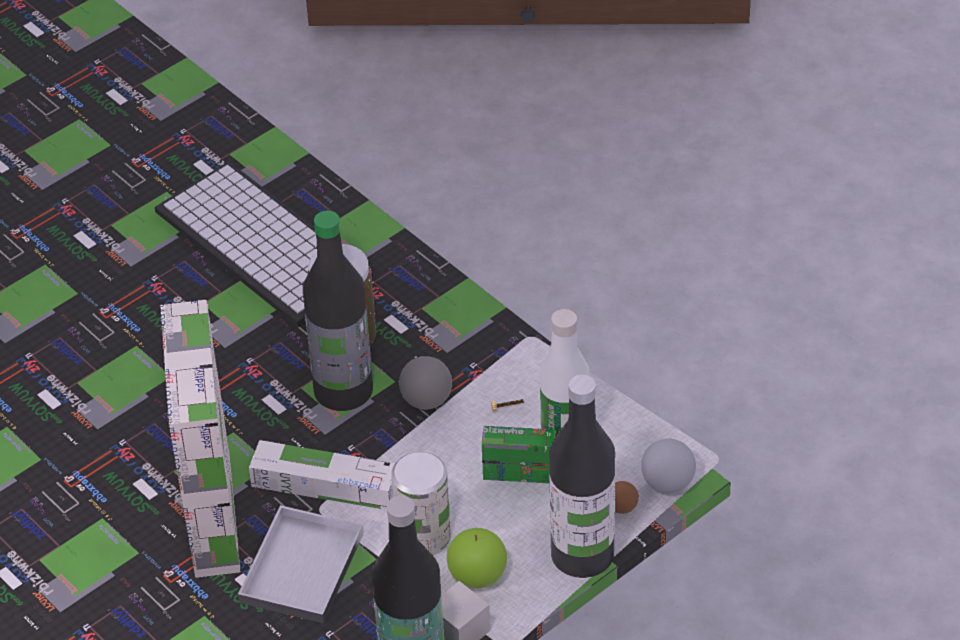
Which is nearer to us in this shot, the spot at (379, 417) or the bottle at (406, 581)?
The bottle at (406, 581)
Range to the can at (427, 496)? (Unit: cm) Spell it out.
Three hundred fifteen centimetres
What depth does the camera see the spot at (272, 585) at? (Unit: cm) Spell it out.
Three hundred twenty centimetres
